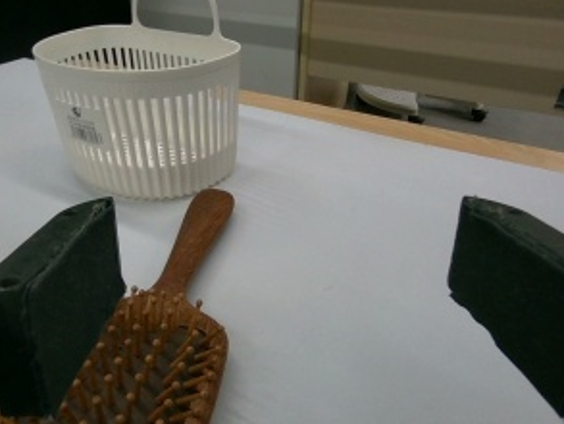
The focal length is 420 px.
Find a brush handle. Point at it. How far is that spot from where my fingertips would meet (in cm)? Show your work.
Where the fingertips would meet: at (282, 216), depth ≈ 11.2 cm
Brush handle: at (208, 209), depth ≈ 27.9 cm
Ahead = object depth - fingertip depth = 27.9 - 11.2 = 16.7 cm
Right of the fingertips ≈ -3.6 cm
Down from the fingertips ≈ 0.5 cm
Total distance = sqrt(ahead^2 + right^2 + down^2) = sqrt(16.7^2 + (-3.6)^2 + 0.5^2) = 17.1 cm
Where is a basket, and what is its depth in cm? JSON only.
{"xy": [141, 81], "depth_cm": 26.2}
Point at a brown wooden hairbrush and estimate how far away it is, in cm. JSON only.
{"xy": [149, 378], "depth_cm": 17.6}
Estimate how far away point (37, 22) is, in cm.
107.4
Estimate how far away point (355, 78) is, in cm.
147.9
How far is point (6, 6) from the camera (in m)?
0.990
